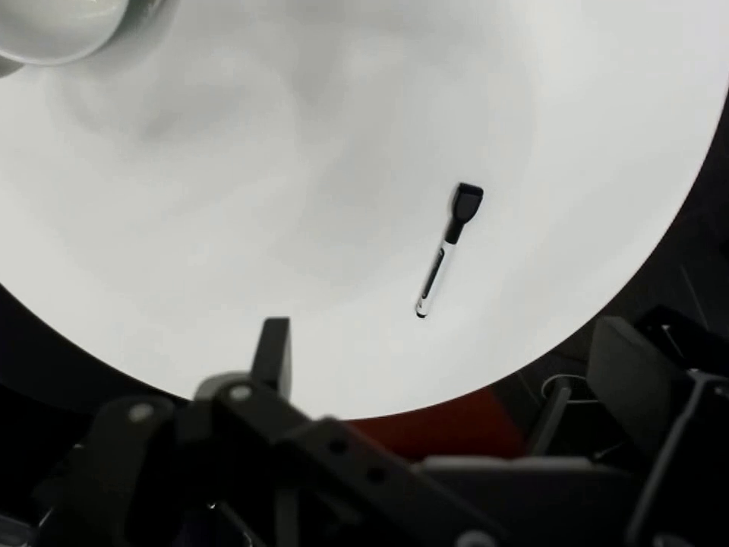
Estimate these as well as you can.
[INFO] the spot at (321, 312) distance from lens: 0.487 metres
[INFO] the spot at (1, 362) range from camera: 0.916 metres
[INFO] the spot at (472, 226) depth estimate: 0.434 metres
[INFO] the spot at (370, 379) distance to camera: 0.527 metres
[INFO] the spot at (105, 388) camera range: 0.953 metres
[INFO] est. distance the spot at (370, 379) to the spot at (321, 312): 0.088 metres
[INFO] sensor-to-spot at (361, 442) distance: 0.093 metres
